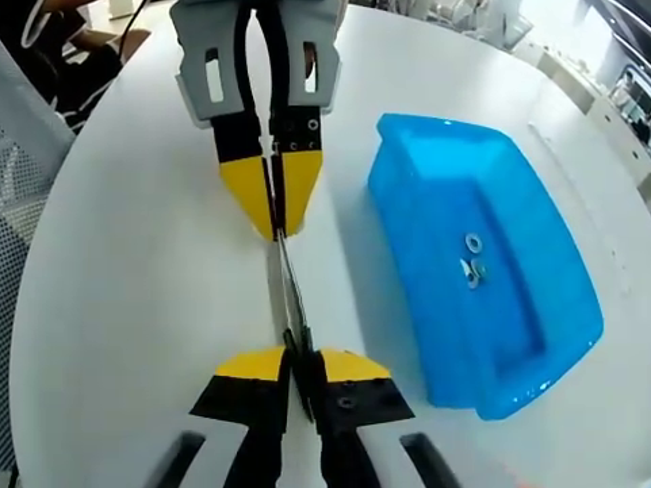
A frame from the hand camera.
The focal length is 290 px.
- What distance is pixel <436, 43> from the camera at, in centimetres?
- It's roughly 44.2 cm from the lens.
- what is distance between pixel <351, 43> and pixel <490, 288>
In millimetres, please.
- Just about 368 mm.
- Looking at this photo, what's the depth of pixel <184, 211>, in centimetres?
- Its depth is about 15.7 cm.
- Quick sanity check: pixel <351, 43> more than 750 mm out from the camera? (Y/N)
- N
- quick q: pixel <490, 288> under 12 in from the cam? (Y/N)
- Y
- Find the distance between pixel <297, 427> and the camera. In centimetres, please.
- It's about 11.3 cm away.
